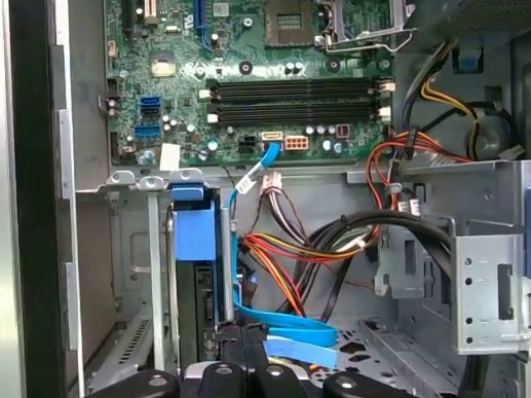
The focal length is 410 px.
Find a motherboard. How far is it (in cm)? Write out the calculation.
Location: (222, 67)
Endpoints: (107, 54), (391, 54)
Size in pixels = 391 - 107 = 284 px
Real size ≈ 24.7 cm
Distance = focal length × real size / size in pixels = 410 × 24.7 / 284 = 35.7 cm
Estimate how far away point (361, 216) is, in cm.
30.5
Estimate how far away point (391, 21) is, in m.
0.344
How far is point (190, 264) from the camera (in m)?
0.218
